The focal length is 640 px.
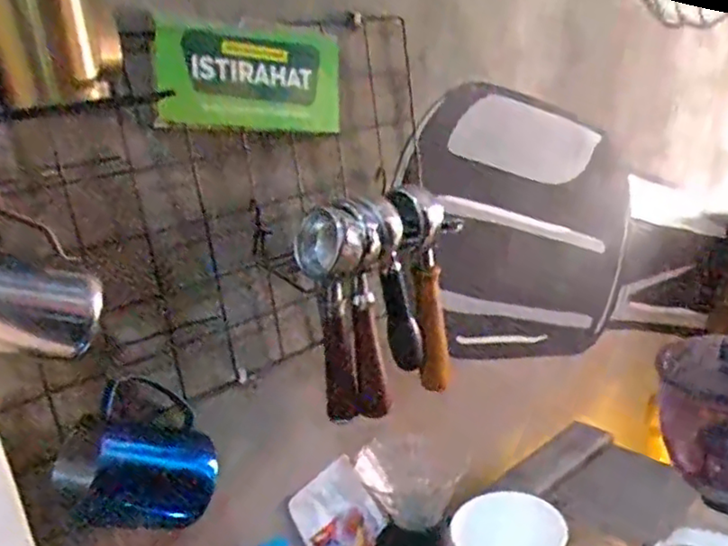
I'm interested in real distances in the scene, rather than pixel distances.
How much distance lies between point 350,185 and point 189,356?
9.92 inches

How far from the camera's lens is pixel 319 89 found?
0.659 meters

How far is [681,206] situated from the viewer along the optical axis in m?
1.242

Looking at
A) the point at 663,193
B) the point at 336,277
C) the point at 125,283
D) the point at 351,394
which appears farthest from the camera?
the point at 663,193

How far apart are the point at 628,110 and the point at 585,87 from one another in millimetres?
125

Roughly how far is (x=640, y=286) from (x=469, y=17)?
64.5cm

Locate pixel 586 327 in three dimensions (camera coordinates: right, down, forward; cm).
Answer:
(38.8, 9.5, 111.7)

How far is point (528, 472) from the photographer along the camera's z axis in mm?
952

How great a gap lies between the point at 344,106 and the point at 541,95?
15.37 inches

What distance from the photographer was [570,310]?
1093 mm

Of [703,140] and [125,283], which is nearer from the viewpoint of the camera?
[125,283]

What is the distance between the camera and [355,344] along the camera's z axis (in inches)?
25.67

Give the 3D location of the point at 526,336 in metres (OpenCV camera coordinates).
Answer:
(0.257, 0.100, 1.010)

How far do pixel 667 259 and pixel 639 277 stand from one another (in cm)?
10.4

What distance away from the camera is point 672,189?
47.72 inches

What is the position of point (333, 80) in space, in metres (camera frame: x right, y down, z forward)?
(-0.032, -0.202, 0.672)

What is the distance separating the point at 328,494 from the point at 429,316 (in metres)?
0.250

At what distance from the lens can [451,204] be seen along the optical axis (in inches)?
33.04

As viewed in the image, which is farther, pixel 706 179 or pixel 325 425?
pixel 706 179

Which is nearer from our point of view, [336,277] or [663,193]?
[336,277]

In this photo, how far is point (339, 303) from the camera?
62.5 centimetres

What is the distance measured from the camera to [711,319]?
1381 millimetres

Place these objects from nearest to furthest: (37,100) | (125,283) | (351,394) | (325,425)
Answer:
1. (37,100)
2. (125,283)
3. (351,394)
4. (325,425)
